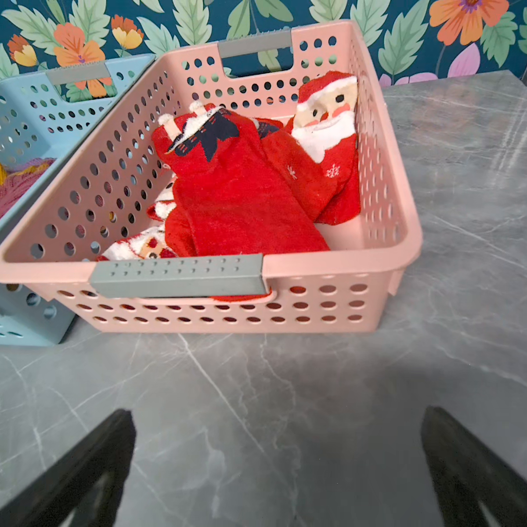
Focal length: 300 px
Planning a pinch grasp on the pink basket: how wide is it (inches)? approx. 8.3 inches
